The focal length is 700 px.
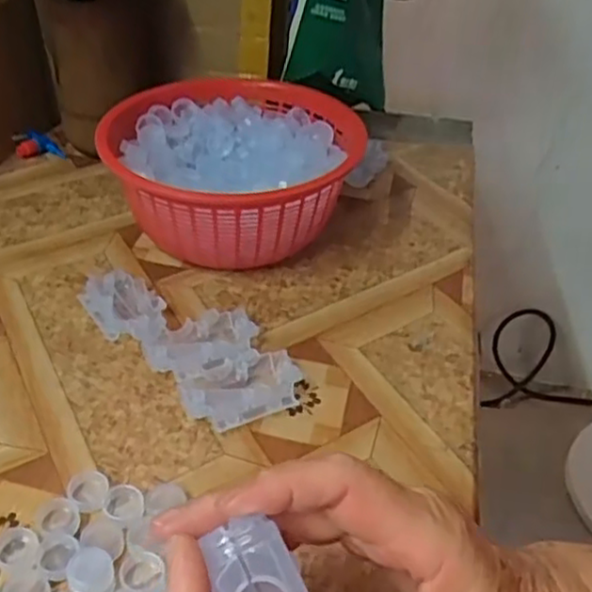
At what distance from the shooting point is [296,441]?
0.382 meters

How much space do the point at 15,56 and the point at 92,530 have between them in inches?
18.18

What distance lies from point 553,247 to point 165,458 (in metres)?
1.145

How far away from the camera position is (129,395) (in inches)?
15.70

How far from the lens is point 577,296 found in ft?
4.753

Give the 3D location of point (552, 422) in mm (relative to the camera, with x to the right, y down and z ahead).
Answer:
(508, 252, 1428)

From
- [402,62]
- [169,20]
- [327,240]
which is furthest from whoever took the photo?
[402,62]

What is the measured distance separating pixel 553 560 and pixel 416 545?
8.0 cm

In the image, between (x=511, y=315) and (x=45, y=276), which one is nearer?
(x=45, y=276)

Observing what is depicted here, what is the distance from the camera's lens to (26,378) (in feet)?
1.319

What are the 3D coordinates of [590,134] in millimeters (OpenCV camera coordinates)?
(470, -258, 1168)

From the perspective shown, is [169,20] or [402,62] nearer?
[169,20]

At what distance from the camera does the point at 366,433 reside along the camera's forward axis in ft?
1.269

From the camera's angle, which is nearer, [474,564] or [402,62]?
[474,564]

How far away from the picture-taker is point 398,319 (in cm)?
46.6

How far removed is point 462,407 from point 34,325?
270 millimetres

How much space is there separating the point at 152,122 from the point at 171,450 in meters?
0.279

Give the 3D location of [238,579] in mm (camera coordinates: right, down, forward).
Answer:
(-18, 87, 212)

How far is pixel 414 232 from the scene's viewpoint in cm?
55.6

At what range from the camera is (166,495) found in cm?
34.1

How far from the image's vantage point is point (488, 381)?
60.16 inches

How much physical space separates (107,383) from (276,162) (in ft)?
0.702

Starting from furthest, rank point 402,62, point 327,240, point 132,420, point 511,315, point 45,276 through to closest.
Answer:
point 511,315, point 402,62, point 327,240, point 45,276, point 132,420
